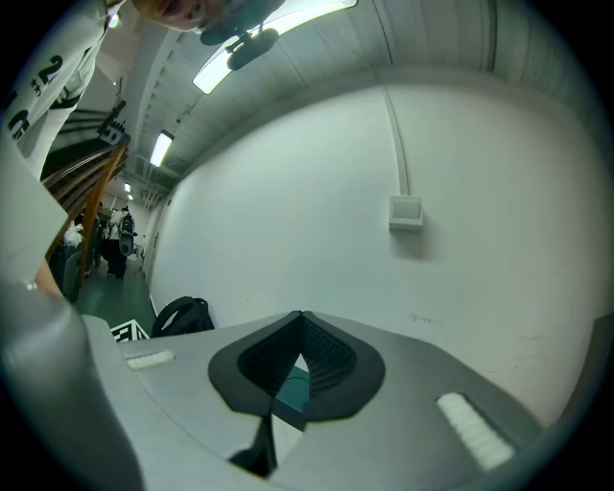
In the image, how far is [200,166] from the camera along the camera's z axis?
1.556 metres

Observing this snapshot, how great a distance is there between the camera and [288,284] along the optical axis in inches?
18.85

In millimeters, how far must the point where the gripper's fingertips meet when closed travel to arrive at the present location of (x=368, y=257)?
327

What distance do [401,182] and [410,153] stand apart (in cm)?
13.3

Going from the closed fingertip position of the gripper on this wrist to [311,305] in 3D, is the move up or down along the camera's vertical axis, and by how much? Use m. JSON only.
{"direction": "down", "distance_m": 0.140}

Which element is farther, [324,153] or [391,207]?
[324,153]

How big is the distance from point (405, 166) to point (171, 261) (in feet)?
6.678

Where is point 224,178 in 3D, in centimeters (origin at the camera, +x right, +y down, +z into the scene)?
(-61.1, -48.4, 97.4)

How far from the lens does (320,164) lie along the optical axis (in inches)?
21.52

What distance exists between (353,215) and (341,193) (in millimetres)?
97

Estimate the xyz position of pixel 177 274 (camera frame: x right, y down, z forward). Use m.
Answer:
(-1.168, 0.298, 1.052)

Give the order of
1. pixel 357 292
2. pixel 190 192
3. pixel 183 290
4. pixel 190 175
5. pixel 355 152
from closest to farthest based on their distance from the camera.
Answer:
pixel 357 292, pixel 355 152, pixel 183 290, pixel 190 192, pixel 190 175

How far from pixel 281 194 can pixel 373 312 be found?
55.3 cm

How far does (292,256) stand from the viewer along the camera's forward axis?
500 millimetres

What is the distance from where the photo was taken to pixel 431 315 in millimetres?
264

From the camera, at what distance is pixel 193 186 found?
56.97 inches

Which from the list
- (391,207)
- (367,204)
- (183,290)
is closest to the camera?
(391,207)

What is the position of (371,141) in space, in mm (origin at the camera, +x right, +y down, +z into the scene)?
(254, -386, 461)

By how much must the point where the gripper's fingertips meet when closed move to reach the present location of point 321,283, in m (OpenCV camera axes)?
(0.057, 0.071, 0.318)

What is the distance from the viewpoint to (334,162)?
0.517 meters

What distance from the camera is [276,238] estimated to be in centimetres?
55.5

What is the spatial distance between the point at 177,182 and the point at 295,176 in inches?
125.57

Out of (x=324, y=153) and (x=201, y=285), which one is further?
(x=201, y=285)

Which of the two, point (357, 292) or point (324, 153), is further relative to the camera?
point (324, 153)

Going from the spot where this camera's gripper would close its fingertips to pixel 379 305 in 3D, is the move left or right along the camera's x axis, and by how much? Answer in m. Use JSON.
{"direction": "right", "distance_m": 0.198}

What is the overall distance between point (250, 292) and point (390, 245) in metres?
0.527

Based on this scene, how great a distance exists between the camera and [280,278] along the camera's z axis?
19.64 inches
